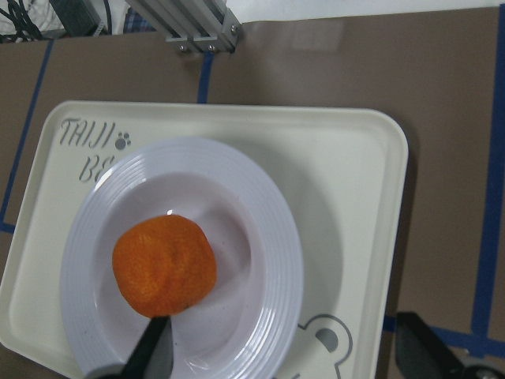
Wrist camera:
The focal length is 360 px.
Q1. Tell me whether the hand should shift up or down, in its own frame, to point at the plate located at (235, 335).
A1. Down.

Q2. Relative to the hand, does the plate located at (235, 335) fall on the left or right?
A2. Left.

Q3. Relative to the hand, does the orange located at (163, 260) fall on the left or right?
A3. Left.

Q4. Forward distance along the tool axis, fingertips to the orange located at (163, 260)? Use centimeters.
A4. ~8.6cm.

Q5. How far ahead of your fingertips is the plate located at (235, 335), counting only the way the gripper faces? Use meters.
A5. ~0.113m.

